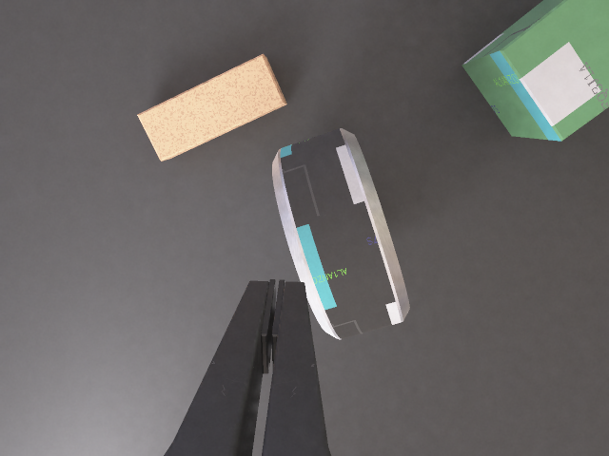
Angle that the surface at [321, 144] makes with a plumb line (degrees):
21
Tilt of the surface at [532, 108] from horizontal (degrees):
90
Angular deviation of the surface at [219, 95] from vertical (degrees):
90
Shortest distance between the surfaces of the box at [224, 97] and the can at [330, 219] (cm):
2.4
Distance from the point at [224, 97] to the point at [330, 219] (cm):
9.3
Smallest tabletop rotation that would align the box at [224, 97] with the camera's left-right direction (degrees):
24
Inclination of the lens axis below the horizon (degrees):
76
